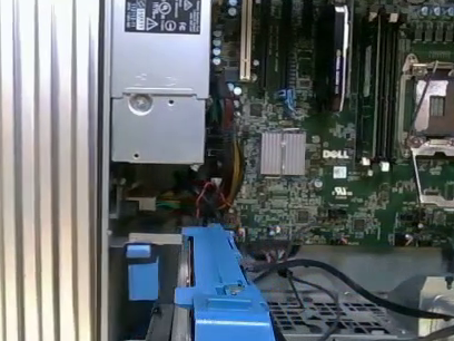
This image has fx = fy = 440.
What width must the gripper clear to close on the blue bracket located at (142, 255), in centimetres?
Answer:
2.2 centimetres
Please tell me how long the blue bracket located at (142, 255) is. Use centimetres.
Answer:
4.2 centimetres
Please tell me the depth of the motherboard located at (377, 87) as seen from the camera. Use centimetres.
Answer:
43.8 centimetres
